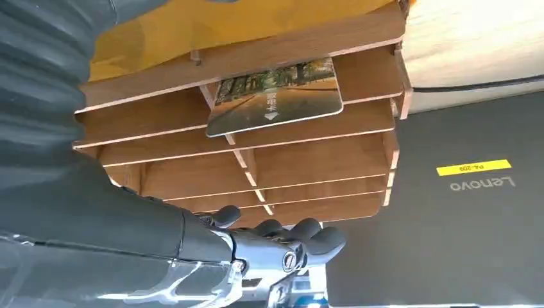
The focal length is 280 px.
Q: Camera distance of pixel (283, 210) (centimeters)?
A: ~25.5 centimeters
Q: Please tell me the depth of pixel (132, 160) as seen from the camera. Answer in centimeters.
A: ~19.2 centimeters
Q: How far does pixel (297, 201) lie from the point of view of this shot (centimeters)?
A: ~23.6 centimeters
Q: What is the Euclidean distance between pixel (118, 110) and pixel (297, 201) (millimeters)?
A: ~150 millimeters
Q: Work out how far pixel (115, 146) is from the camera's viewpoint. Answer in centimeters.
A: ~19.7 centimeters
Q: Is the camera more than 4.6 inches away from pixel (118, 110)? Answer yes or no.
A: Yes
